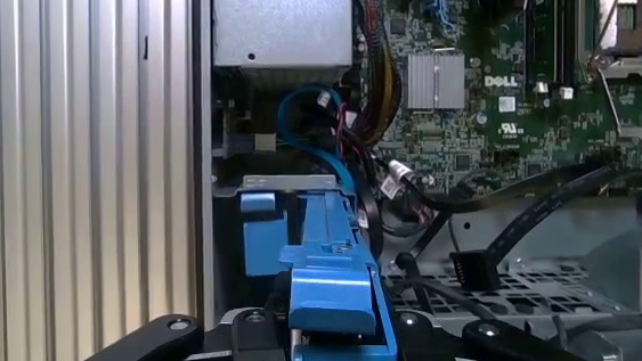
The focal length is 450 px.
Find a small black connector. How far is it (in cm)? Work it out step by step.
Location: (477, 275)
Endpoints: (472, 251), (479, 290)
Size in the image = √((479 - 472)² + (290 - 251)²) = 40 px
True size ≈ 1.4 cm
Distance = focal length · true size / size in the image = 450 · 1.4 / 40 = 15.8 cm
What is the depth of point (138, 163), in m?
0.365
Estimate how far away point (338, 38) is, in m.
0.202
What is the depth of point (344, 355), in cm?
9.9
